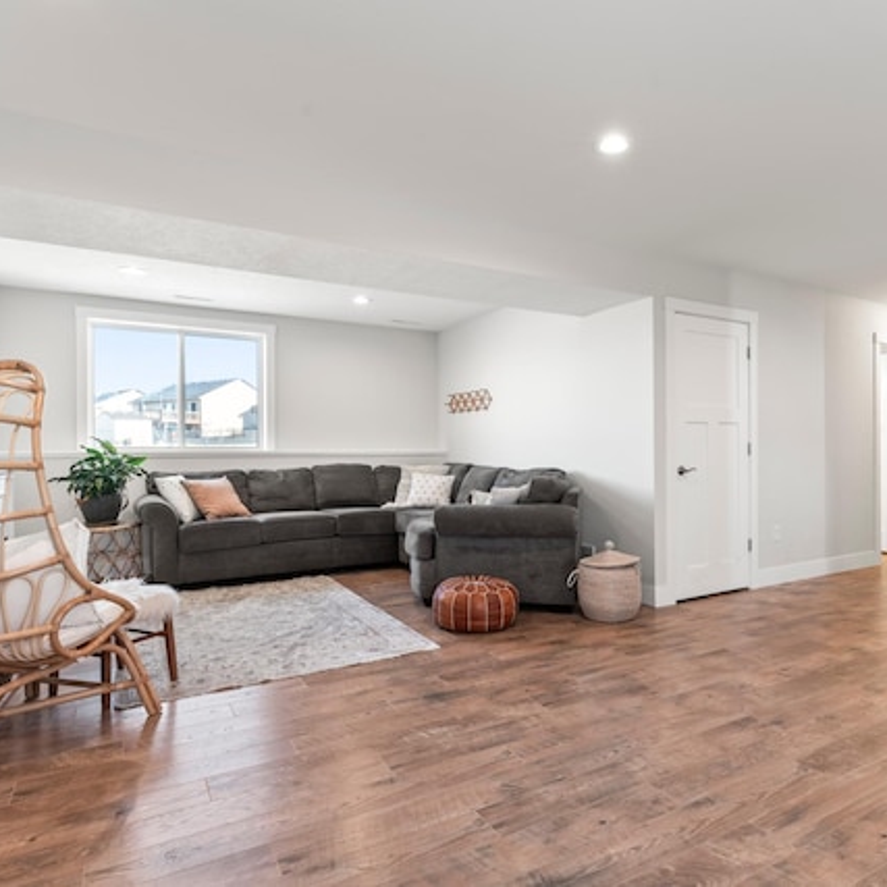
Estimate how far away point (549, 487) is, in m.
4.324
